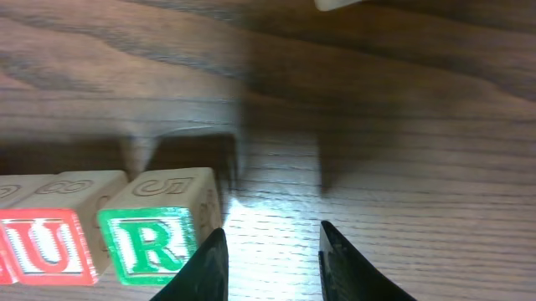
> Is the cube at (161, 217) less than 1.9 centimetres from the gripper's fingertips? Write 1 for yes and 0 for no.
0
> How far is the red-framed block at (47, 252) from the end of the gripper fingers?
About 7.2 centimetres from the red-framed block at (47, 252).
